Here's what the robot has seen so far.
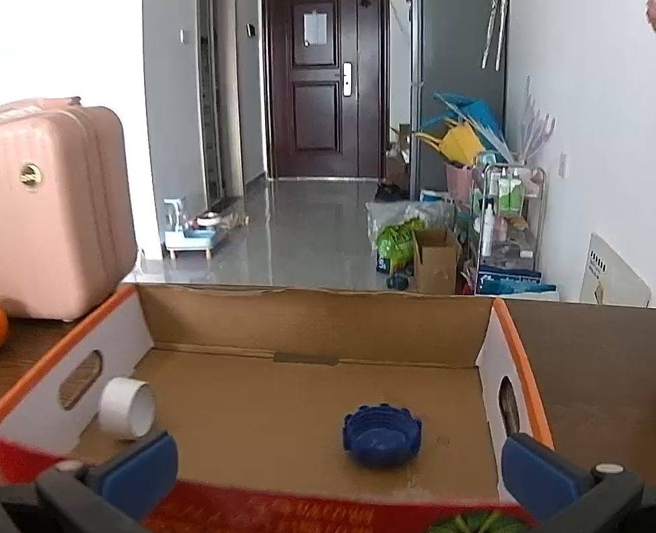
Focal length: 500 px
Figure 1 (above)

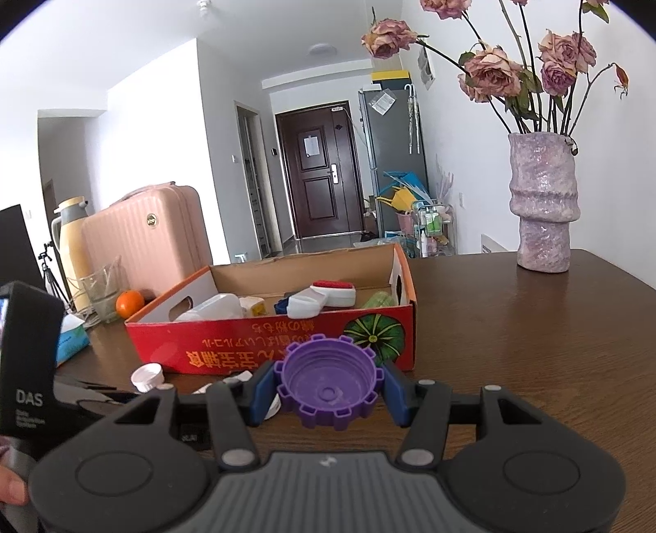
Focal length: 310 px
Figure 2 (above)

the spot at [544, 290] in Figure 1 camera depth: 1.66 metres
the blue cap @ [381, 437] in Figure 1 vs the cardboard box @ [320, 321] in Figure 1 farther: the cardboard box
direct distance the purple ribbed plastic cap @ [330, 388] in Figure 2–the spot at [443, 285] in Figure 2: 0.38 metres
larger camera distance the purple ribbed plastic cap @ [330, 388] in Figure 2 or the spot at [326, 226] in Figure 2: the spot at [326, 226] in Figure 2
